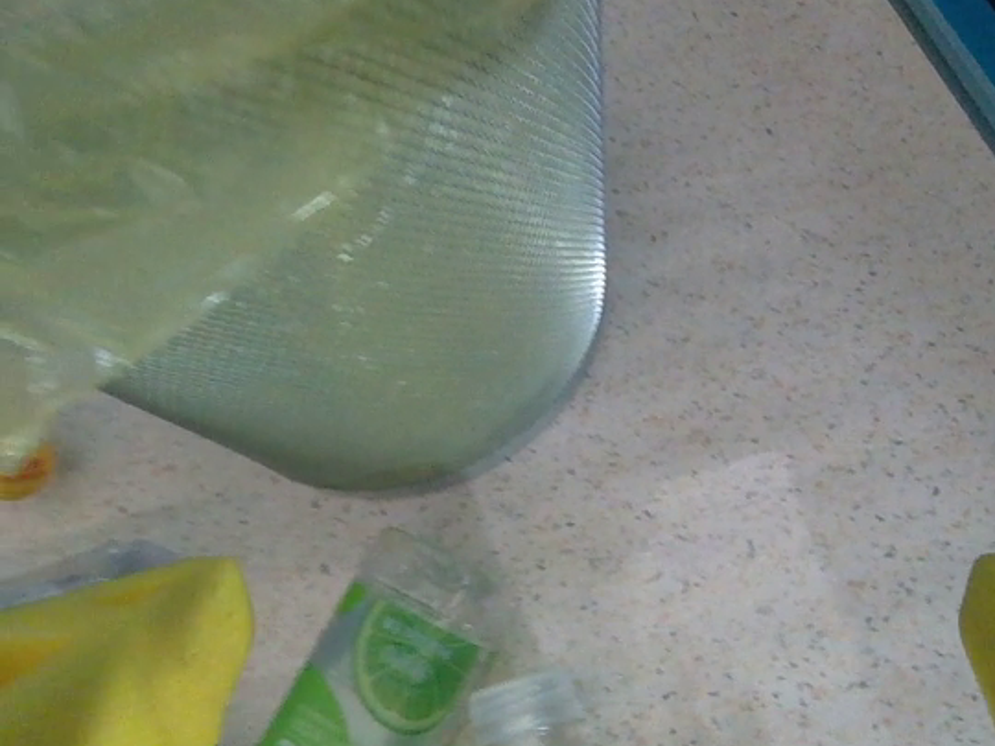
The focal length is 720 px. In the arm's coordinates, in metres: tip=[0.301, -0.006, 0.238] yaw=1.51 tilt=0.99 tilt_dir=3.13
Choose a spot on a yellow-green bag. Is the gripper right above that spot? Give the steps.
Yellow-green bag: at (222, 78)
Where the gripper would land: (647, 695)
Error right in the image ≈ -0.060 m
Error up in the image ≈ 0.075 m
Image right, in the arm's axes = (cos(yaw), sin(yaw)) = (cos(1.51), sin(1.51)) = (0.061, 0.998)
Image up, in the arm's axes = (-sin(yaw), cos(yaw)) = (-0.998, 0.061)
Move = error right × image right + error up × image up = -0.060 × (0.061, 0.998) + 0.075 × (-0.998, 0.061) = (-0.079, -0.055) m
Target = tip + move = (0.301, -0.006) + (-0.079, -0.055) = (0.222, -0.061) m
Length of the move = √((-0.079)² + (-0.055)²) = 0.096 m
Lined up (within 0.02 m)? 0.096 ≥ 0.02, so no
